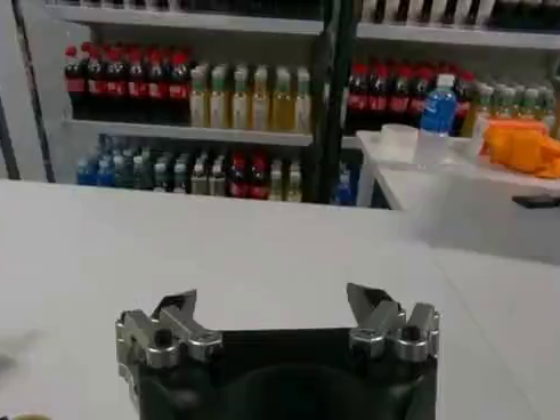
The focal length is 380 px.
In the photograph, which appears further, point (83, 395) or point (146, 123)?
point (146, 123)

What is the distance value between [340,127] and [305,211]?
0.670 m

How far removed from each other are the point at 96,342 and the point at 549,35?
148.8 cm

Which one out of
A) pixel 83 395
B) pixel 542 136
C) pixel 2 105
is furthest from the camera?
pixel 2 105

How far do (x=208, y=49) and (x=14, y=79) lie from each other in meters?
1.065

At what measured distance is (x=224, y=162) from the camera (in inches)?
56.59

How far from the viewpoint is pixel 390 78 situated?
1283 millimetres

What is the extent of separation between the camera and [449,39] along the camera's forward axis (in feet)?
4.021

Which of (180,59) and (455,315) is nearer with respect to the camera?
(455,315)

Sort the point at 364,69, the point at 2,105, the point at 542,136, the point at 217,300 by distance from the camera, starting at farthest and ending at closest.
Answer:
the point at 2,105 → the point at 364,69 → the point at 542,136 → the point at 217,300

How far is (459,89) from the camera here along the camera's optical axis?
1.287 meters

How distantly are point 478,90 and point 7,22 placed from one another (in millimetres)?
2024

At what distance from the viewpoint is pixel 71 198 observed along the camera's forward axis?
0.605m

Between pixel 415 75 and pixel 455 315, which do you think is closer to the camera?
pixel 455 315

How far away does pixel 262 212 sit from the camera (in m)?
0.609

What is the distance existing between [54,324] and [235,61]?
4.470 ft

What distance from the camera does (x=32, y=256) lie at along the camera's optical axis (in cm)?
45.2

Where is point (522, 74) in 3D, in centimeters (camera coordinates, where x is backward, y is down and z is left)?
(-152.7, -53.3, -96.0)

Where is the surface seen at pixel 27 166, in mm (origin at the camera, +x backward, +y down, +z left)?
(-2003, -240, 1381)

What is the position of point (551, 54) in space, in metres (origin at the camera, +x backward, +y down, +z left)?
(-1.501, -0.602, -1.050)

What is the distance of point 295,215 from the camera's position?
60.9cm

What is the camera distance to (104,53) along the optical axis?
50.14 inches

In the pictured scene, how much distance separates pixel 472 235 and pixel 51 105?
1954 mm
